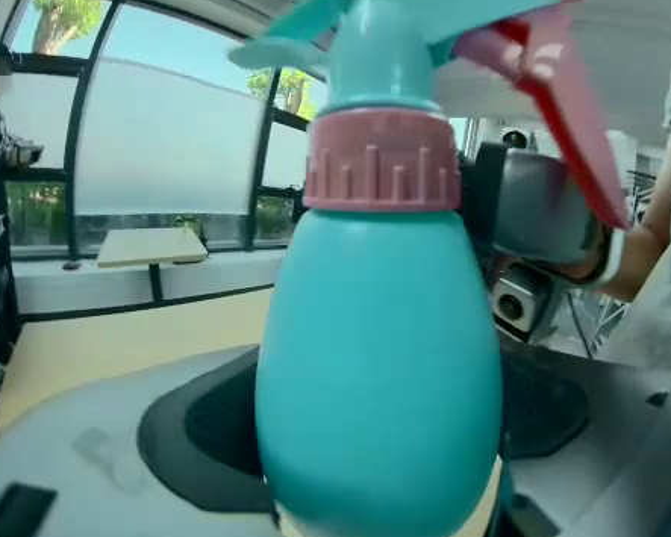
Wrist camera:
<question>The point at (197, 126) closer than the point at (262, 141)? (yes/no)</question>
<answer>Yes</answer>
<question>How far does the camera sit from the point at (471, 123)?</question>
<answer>5.67 meters.</answer>
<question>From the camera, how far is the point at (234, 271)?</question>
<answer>I'd estimate 2.23 meters.</answer>
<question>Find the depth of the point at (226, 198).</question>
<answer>Around 2.22 meters.</answer>
